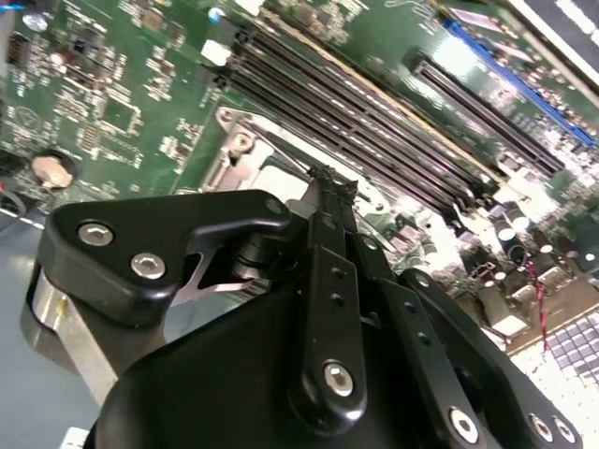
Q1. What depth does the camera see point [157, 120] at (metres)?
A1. 0.182

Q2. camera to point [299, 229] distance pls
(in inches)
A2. 4.7

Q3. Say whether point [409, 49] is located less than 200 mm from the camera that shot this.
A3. yes

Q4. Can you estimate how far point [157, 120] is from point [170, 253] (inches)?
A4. 4.9

